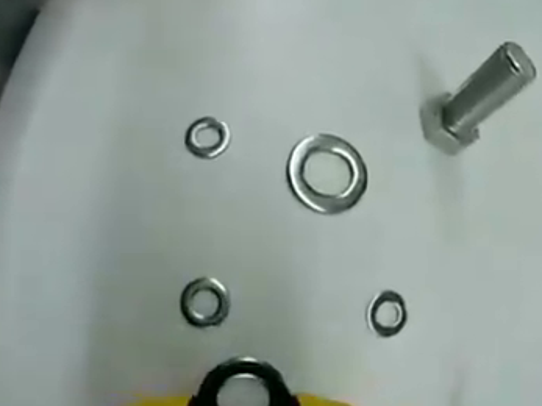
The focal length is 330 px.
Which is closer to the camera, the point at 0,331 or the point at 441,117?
the point at 0,331

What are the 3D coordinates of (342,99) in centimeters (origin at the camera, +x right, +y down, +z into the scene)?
(3.6, -5.1, 15.4)

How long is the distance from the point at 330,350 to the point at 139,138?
0.12 metres

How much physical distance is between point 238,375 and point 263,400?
0.048 ft

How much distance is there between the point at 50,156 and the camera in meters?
0.13

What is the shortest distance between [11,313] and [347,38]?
220 millimetres

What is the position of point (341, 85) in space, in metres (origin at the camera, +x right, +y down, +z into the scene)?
(0.036, -0.059, 0.157)

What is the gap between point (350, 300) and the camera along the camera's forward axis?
0.13 meters

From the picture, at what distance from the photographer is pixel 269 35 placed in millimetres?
162

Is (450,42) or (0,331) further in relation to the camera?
(450,42)

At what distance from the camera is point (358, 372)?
119mm

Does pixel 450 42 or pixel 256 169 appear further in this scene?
pixel 450 42

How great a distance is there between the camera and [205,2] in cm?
16.7

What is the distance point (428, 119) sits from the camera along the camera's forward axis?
0.15 metres

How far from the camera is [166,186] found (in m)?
0.13

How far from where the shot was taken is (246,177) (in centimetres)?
13.7

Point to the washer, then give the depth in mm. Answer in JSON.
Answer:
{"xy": [244, 398], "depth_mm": 112}

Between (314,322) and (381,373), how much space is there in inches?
1.51
